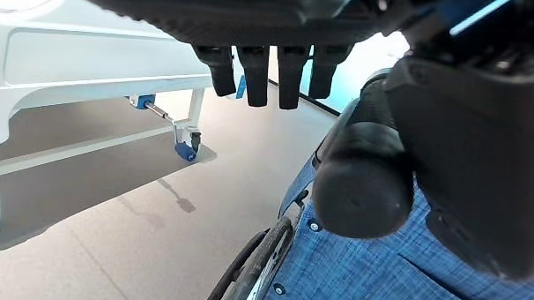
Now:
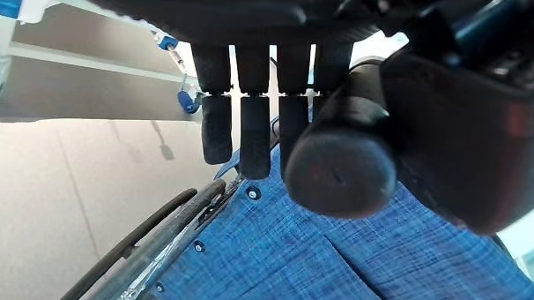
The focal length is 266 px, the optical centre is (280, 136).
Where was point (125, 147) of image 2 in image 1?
[144, 218]
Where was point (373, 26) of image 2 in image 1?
on the gripper
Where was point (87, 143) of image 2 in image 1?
[105, 229]
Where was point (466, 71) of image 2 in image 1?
on the gripper
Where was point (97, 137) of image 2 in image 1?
[112, 219]
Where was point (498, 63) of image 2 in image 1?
on the gripper
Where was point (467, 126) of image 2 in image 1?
on the gripper
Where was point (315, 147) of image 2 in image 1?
moved
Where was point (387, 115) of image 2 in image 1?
on the gripper
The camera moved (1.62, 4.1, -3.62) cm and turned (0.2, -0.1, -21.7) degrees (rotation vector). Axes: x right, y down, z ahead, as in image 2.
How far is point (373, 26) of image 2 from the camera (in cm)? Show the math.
In image 1: it moves with the camera, so can't triangulate
Estimated depth: about 6.9 cm
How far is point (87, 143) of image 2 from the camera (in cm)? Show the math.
In image 1: (105, 229)
Lens distortion: small
Corrected for the turn = (105, 229) rotated by (-0.2, 0.1, 21.7) degrees = (83, 159)
Parallax in y = 159 - 143 = 16 px
Pixels from centre = 159 - 136 = 23 px
Depth = (focal length * move down - pixels from centre * move ahead) / parallax = (266 * 4.1 - 23 * (-3.62)) / 16 = (1090.6 - (-83.26)) / 16 = 1173.86 / 16 = 73.4 cm
